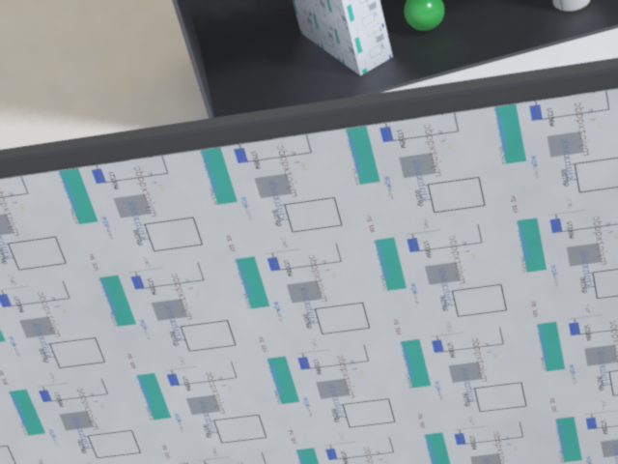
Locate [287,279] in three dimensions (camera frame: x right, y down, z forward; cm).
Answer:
(-0.9, 2.0, 82.1)

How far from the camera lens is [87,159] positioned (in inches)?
30.88

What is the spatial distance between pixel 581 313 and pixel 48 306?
221mm

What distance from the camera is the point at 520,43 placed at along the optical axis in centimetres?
279.0

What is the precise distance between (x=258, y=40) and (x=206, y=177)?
2.164 m

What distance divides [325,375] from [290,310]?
0.040 metres

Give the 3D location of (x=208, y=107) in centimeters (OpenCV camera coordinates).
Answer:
(-13.8, -17.0, 275.5)

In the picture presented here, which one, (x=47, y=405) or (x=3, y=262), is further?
(x=47, y=405)

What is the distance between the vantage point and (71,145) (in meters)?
0.783

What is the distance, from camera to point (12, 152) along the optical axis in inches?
31.04

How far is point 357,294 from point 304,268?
0.084ft

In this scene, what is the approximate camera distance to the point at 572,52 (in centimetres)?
276.0

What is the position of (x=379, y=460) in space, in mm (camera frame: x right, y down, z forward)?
(31, 101, 890)

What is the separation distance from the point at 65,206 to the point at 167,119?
2.054m

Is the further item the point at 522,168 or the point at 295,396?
the point at 295,396

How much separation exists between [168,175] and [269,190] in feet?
0.132

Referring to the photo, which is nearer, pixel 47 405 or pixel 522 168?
pixel 522 168

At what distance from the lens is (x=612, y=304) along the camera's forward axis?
823mm

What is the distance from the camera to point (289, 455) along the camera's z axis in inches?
35.06

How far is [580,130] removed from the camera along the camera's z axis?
2.509ft

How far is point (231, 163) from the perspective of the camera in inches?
30.79
